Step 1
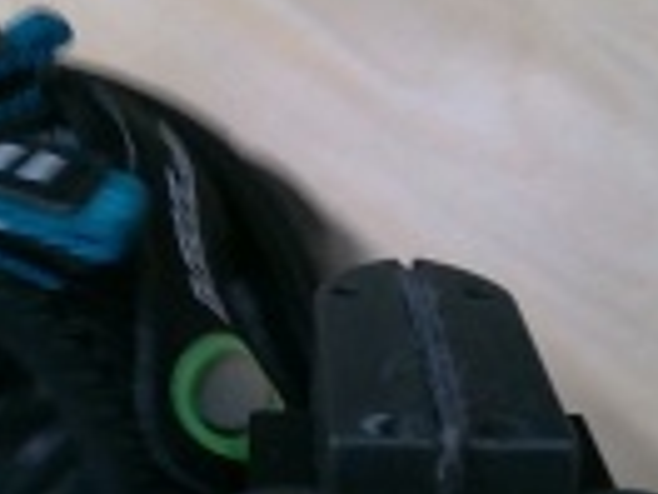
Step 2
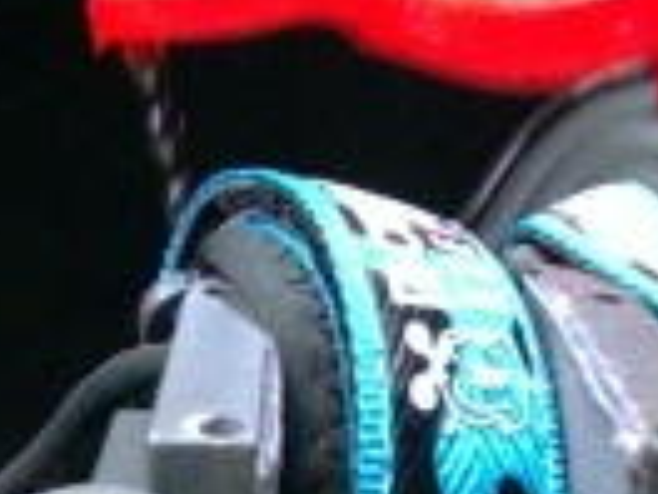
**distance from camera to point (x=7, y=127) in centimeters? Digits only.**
127.9

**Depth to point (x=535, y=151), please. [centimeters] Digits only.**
53.4

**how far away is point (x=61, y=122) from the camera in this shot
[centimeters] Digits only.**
131.4

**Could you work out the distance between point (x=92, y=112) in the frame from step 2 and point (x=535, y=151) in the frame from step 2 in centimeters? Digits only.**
89.8

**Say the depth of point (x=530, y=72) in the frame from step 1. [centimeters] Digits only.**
19.6

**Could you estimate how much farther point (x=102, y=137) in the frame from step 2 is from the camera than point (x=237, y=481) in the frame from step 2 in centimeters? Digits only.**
126.8

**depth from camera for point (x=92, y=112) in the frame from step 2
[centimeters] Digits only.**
133.2

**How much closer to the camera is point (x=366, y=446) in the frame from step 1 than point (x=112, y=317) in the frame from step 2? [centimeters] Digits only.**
132.2

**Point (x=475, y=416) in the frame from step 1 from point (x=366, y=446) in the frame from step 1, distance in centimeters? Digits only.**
0.9

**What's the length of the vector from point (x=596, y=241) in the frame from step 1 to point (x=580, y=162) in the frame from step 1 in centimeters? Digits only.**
1.6

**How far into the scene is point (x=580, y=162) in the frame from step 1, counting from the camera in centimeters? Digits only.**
18.2

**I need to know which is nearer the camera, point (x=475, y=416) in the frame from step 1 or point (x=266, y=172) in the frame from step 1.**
point (x=475, y=416) in the frame from step 1

